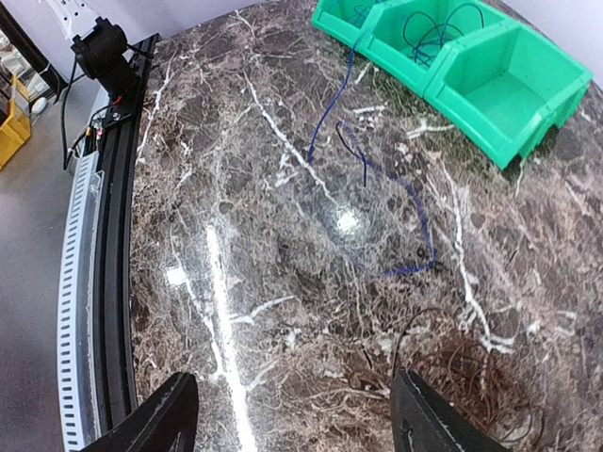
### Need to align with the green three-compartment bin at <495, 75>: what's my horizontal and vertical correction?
You'd go 10.4 inches right and 4.8 inches up.

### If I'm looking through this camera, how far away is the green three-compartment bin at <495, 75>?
About 13.2 inches.

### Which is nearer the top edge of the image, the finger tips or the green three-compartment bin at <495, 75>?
The green three-compartment bin at <495, 75> is nearer the top of the image than the finger tips.

